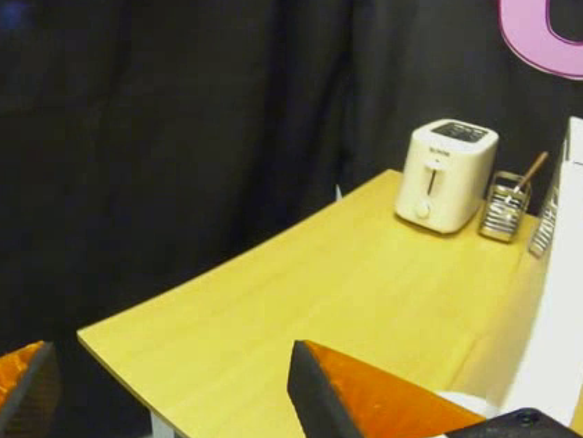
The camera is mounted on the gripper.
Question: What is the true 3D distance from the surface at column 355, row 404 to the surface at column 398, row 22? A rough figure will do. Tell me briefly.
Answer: Best guess: 947 millimetres.

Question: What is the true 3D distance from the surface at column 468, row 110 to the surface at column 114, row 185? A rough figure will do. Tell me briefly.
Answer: Best guess: 714 millimetres.

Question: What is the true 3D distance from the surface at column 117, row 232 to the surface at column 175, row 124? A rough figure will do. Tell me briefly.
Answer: Best guess: 224 millimetres.

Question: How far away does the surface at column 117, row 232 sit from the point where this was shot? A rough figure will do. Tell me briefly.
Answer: Roughly 678 millimetres.

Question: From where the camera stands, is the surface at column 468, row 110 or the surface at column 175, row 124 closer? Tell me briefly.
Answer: Closer: the surface at column 175, row 124

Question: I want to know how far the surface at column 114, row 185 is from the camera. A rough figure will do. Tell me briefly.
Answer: Maybe 641 millimetres.

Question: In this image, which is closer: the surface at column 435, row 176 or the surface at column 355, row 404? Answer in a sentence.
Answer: The surface at column 355, row 404 is closest.

